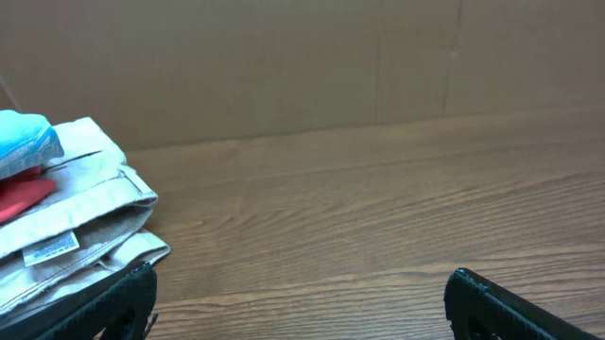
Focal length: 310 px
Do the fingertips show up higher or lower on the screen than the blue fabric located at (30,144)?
Lower
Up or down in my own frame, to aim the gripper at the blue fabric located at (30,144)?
Down
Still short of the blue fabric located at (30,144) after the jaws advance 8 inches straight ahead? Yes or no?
No
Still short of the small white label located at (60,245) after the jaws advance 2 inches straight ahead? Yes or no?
Yes
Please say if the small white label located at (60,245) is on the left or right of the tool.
Left
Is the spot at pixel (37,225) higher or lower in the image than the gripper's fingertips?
Higher
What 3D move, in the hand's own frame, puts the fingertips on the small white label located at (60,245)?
Left by 208 millimeters, down by 99 millimeters, forward by 134 millimeters
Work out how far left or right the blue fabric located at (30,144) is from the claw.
Left by 229 millimeters
